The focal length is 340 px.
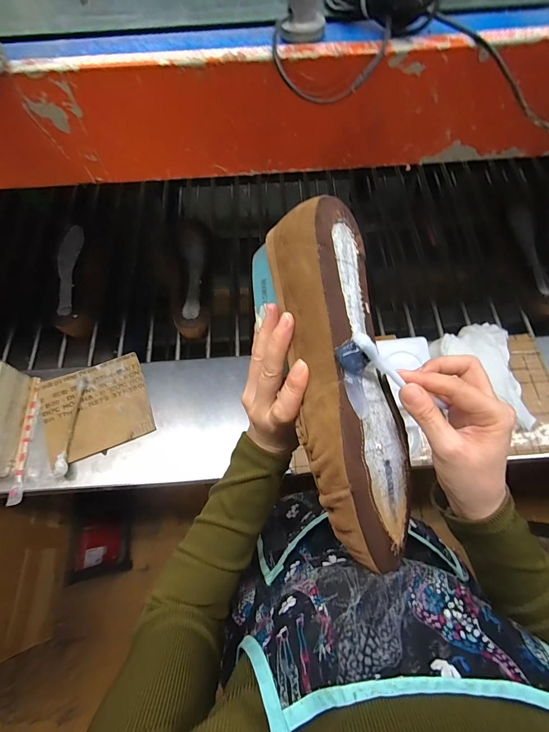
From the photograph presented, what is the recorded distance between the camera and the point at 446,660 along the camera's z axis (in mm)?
208

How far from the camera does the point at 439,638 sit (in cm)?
22.3

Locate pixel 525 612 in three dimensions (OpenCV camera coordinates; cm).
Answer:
(20.5, 20.1, 26.6)

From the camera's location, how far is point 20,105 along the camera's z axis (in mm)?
316

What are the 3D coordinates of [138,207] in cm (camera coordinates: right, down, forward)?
(-39.1, -45.7, 102.4)

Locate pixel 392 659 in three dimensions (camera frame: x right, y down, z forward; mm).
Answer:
(77, 191, 213)

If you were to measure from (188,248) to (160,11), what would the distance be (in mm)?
488

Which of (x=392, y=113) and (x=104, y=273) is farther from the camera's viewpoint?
(x=104, y=273)

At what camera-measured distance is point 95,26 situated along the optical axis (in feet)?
1.04

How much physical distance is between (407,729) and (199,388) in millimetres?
567

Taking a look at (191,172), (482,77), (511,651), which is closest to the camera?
(511,651)

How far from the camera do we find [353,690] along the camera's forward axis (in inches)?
7.60

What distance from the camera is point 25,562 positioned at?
771mm

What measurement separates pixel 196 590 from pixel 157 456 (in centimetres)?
32.6

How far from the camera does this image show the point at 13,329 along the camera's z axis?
837mm

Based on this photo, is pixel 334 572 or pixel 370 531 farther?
pixel 334 572

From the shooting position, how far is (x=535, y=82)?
30.4 cm

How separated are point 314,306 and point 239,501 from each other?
0.685ft

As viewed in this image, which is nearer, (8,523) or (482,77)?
(482,77)

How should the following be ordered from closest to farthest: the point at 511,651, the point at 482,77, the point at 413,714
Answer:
the point at 413,714 → the point at 511,651 → the point at 482,77

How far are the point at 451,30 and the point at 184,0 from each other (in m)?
0.24

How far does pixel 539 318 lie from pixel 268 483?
741 mm

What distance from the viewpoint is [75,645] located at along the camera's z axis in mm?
1251
